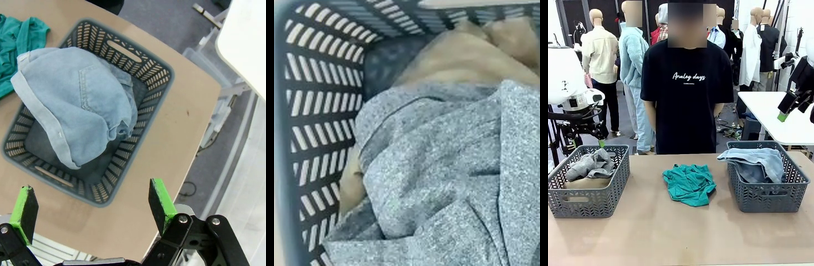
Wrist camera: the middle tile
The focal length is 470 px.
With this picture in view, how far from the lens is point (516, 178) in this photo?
0.583 ft

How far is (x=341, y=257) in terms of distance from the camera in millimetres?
232

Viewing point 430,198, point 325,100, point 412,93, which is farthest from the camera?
point 325,100

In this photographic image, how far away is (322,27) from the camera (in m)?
0.260

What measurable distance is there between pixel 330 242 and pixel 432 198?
72 mm

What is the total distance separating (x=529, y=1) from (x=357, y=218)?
0.147 metres

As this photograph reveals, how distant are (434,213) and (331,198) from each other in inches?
3.43

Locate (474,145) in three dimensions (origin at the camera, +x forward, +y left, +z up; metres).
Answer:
(0.206, -0.030, -0.005)

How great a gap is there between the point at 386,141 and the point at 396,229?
0.140 feet

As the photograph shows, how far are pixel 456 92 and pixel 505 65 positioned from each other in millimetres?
40

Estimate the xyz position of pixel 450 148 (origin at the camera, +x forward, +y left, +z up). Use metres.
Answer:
(0.210, -0.019, -0.007)

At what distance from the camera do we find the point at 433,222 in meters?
0.203

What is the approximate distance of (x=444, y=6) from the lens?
24.7 centimetres

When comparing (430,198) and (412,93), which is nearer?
(430,198)

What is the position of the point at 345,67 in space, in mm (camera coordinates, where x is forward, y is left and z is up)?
(303, 41, 42)

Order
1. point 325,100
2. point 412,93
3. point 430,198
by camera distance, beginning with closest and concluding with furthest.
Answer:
point 430,198
point 412,93
point 325,100

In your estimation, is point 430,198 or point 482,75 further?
point 482,75

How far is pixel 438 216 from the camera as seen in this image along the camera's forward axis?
20.1 centimetres

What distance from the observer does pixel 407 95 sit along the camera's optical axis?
224 mm

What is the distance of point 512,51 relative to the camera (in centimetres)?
27.4

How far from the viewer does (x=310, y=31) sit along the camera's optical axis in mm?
253

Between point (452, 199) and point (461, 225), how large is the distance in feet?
0.039
